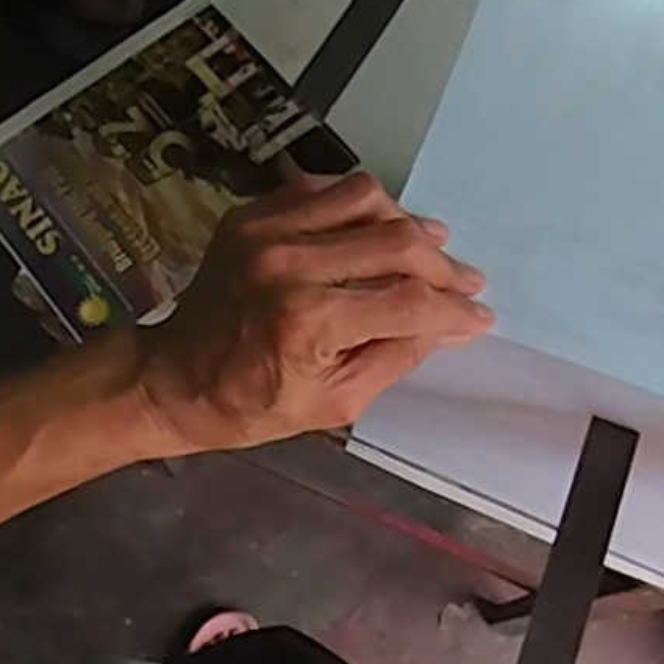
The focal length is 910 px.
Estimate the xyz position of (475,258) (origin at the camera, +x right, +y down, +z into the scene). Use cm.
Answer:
(6.0, -3.1, 38.1)

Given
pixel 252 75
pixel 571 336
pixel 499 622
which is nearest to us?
pixel 571 336

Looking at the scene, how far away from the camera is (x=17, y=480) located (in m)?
0.350

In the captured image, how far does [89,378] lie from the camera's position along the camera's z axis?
357mm

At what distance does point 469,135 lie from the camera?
402 mm

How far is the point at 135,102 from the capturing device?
813 millimetres

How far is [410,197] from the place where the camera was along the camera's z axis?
394mm

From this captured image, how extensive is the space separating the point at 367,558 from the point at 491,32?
1.137m

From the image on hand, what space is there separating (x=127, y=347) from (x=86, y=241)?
429mm

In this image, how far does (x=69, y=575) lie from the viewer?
1452 millimetres

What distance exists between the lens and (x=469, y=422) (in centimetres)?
69.4

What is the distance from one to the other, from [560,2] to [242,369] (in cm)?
23.5

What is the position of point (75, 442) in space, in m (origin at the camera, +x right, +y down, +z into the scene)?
(-0.100, 0.043, 0.352)

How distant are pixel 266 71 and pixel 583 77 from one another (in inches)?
18.11

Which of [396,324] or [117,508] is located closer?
[396,324]

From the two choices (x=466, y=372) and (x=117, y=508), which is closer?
(x=466, y=372)

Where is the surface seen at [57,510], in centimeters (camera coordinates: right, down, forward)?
(-45.2, 29.2, 148.1)

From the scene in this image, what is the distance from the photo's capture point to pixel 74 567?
145.4cm

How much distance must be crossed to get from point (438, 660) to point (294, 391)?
1.172 meters

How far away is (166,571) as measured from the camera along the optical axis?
144.9 centimetres

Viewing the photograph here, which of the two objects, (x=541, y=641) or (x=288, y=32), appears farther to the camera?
(x=288, y=32)

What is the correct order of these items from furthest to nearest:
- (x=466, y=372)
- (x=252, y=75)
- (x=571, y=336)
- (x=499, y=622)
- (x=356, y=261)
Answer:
(x=499, y=622)
(x=252, y=75)
(x=466, y=372)
(x=571, y=336)
(x=356, y=261)

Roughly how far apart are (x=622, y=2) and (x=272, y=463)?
1.099 m
